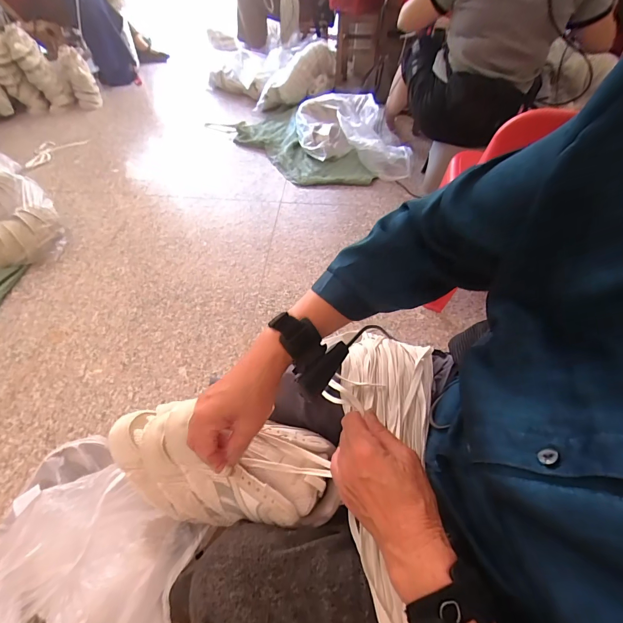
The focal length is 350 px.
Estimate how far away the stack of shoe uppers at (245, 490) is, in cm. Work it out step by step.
Opposite edges: (107, 438), (340, 503)
Physical span ≈ 29.0 cm
Span in pixels = sqrt((340 - 107)^2 + (503 - 438)^2) = 242 px
Depth = focal length * physical span / span in pixels = 350 * 29.0 / 242 = 41.9 cm
